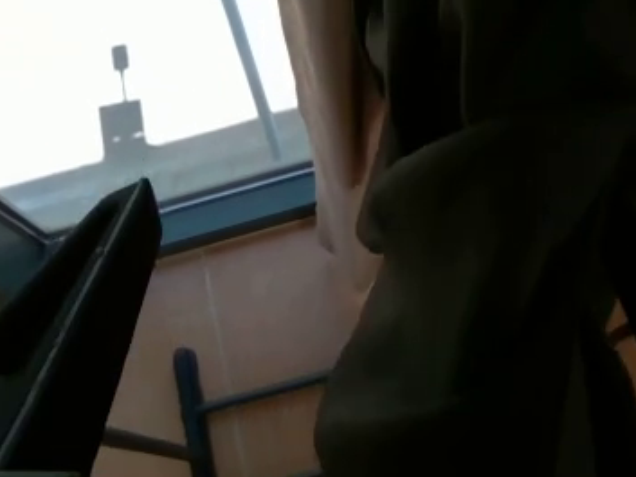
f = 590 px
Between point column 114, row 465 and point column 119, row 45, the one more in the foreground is point column 119, row 45.
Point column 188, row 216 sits 1227mm from the camera.
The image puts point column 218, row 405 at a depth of 1110mm.
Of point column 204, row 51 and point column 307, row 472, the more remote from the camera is point column 307, row 472.
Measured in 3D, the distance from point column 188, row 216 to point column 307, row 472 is 551mm.
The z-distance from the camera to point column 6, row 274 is 1042mm.
